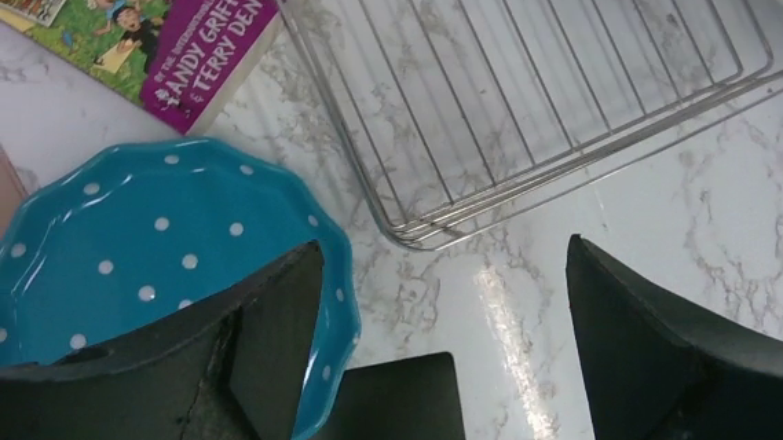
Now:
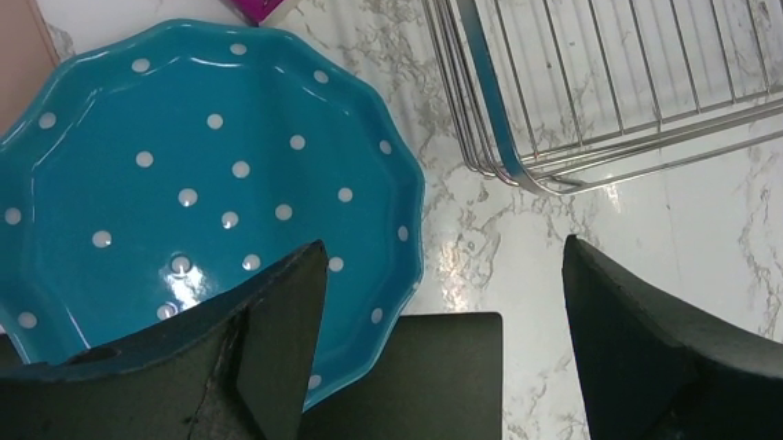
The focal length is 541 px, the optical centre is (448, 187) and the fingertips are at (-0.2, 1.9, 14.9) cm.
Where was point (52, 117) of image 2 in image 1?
[22, 246]
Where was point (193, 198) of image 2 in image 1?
[151, 293]
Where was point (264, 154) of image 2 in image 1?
[209, 245]
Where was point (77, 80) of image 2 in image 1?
[39, 212]
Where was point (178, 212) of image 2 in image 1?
[140, 307]
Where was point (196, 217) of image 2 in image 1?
[156, 309]
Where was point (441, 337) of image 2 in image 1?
[394, 382]
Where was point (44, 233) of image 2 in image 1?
[28, 344]
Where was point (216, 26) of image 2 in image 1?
[148, 145]
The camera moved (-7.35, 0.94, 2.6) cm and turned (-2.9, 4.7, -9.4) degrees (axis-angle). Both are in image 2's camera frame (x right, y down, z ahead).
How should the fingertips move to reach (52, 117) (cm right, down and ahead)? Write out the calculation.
Match in image 1: (22, 246)
Lens distortion: small
Without the rotation = (22, 246) rotated by (2.9, -4.7, 9.4) degrees = (-56, 143)
Parallax in x = -56 − 52 = -108 px
Pixels from centre = -56 − 448 = -504 px
Depth = (focal length × move right − pixels from centre × move ahead) / parallax = (541 × (-7.35) − (-504) × 2.6) / (-108) = (-3976.35 − (-1310.4)) / (-108) = -2665.95 / (-108) = 24.7 cm
Right of the camera ≈ -18.3 cm
Down from the camera ≈ -3.3 cm
From the fingertips = (right, down, depth) − fingertips = (-18.3, -3.3, 24.7) − (-0.2, 1.9, 14.9) = (-18.1, -5.2, 9.8) cm
If I closed now, would that point be between the fingertips? no
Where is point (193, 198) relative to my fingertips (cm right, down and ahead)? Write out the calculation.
Match in image 1: (151, 293)
Lens distortion: small
Without the rotation = (151, 293) rotated by (2.9, -4.7, 9.4) degrees = (81, 214)
Parallax in x = 81 − 193 = -112 px
Pixels from centre = 81 − 448 = -367 px
Depth = (focal length × move right − pixels from centre × move ahead) / parallax = (541 × (-7.35) − (-367) × 2.6) / (-112) = (-3976.35 − (-954.2)) / (-112) = -3022.15 / (-112) = 27.0 cm
Right of the camera = (x − centre x) × depth / focal length = (193 − 448) × 27.0 / 541 = -12.7 cm
Down from the camera = (y − centre y) × depth / focal length = (198 − 187) × 27.0 / 541 = 0.5 cm
From the fingertips = (right, down, depth) − fingertips = (-12.7, 0.5, 27.0) − (-0.2, 1.9, 14.9) = (-12.5, -1.4, 12.1) cm
If I closed now, would that point be between the fingertips? no
